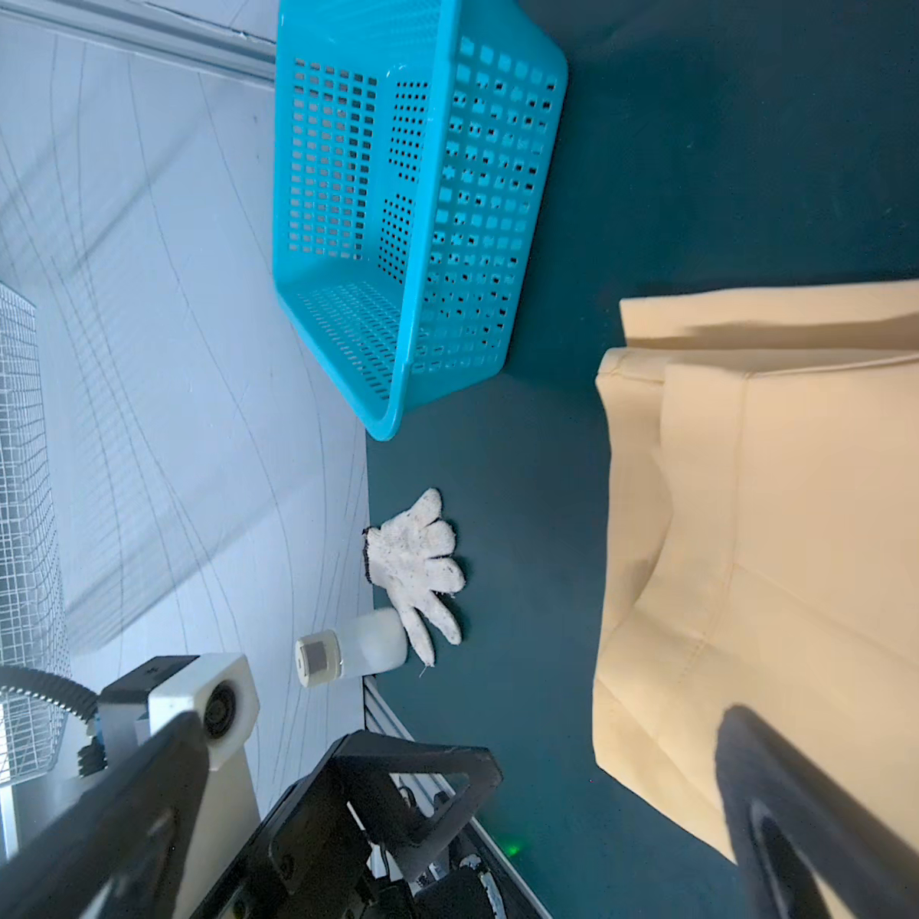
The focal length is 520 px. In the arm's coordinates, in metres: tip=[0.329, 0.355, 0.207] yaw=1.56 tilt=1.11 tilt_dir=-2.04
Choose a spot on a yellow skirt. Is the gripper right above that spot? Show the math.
Yellow skirt: at (897, 557)
Going straight down, the gripper lands at: (900, 579)
Gap right in the picture ≈ -0.001 m
Gap up in the picture ≈ 0.007 m
Picture right, in the arm's axes = (cos(yaw), sin(yaw)) = (cos(1.56), sin(1.56)) = (0.011, 1.000)
Picture up, in the arm's axes = (-sin(yaw), cos(yaw)) = (-1.000, 0.011)
Move = gap right × picture right + gap up × picture up = -0.001 × (0.011, 1.000) + 0.007 × (-1.000, 0.011) = (-0.007, -0.001) m
Goal = tip + move = (0.329, 0.355) + (-0.007, -0.001) = (0.322, 0.354) m
Length of the move = √((-0.007)² + (-0.001)²) = 0.007 m
Lined up (within 0.02 m)? 0.007 < 0.02, so yes
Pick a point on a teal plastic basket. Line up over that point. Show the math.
Teal plastic basket: at (420, 198)
Going straight down, the gripper lands at: (900, 579)
Gap right in the picture ≈ -0.160 m
Gap up in the picture ≈ 0.156 m
Picture right, in the arm's axes = (cos(yaw), sin(yaw)) = (cos(1.56), sin(1.56)) = (0.011, 1.000)
Picture up, in the arm's axes = (-sin(yaw), cos(yaw)) = (-1.000, 0.011)
Move = gap right × picture right + gap up × picture up = -0.160 × (0.011, 1.000) + 0.156 × (-1.000, 0.011) = (-0.158, -0.158) m
Goal = tip + move = (0.329, 0.355) + (-0.158, -0.158) = (0.171, 0.197) m
Length of the move = √((-0.158)² + (-0.158)²) = 0.223 m
Lined up to begin with (within 0.02 m)? 0.223 ≥ 0.02, so no
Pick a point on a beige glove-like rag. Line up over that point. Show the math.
Beige glove-like rag: at (420, 557)
Going straight down, the gripper lands at: (900, 579)
Gap right in the picture ≈ -0.381 m
Gap up in the picture ≈ -0.078 m (as if seen from straight overhead; perspective puts the point's pixel above the landing spot)
Picture right, in the arm's axes = (cos(yaw), sin(yaw)) = (cos(1.56), sin(1.56)) = (0.011, 1.000)
Picture up, in the arm's axes = (-sin(yaw), cos(yaw)) = (-1.000, 0.011)
Move = gap right × picture right + gap up × picture up = -0.381 × (0.011, 1.000) + (-0.078) × (-1.000, 0.011) = (0.074, -0.382) m
Goal = tip + move = (0.329, 0.355) + (0.074, -0.382) = (0.403, -0.027) m
Length of the move = √(0.074² + (-0.382)²) = 0.389 m
Lined up to begin with (within 0.02 m)? 0.389 ≥ 0.02, so no
